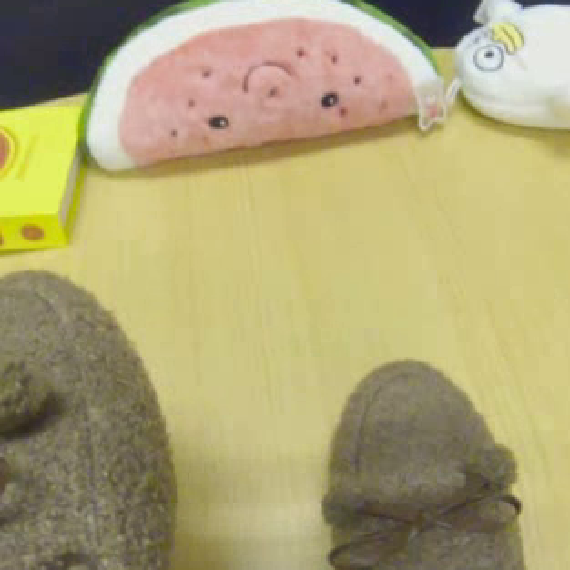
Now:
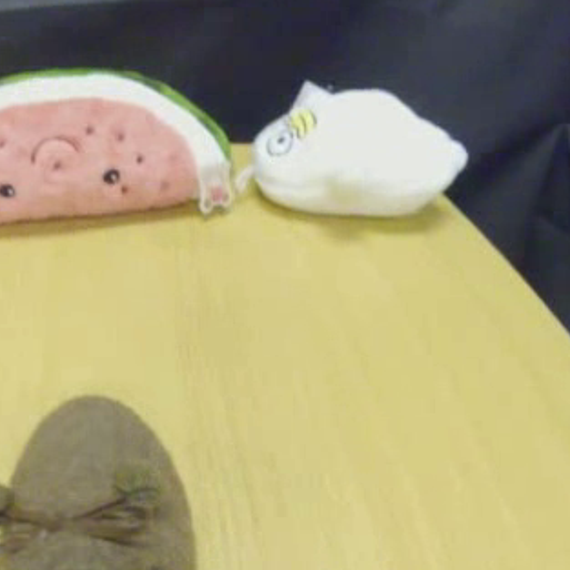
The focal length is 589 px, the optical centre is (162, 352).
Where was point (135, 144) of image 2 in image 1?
[350, 65]
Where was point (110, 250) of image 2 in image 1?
[338, 176]
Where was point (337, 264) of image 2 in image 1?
[563, 187]
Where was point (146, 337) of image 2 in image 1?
[410, 276]
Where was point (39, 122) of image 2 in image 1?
[243, 49]
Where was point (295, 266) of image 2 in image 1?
[526, 189]
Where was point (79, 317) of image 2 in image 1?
[333, 256]
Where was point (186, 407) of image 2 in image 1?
[469, 353]
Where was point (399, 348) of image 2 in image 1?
out of view
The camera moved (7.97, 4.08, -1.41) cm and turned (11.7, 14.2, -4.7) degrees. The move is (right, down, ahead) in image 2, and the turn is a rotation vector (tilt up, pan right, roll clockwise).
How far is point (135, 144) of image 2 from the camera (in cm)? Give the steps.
Same point in image 1: (350, 65)
Lens distortion: too large to triangulate
Depth ≈ 47.3 cm
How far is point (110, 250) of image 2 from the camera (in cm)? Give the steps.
Same point in image 1: (338, 176)
Lens distortion: too large to triangulate
Depth ≈ 49.5 cm
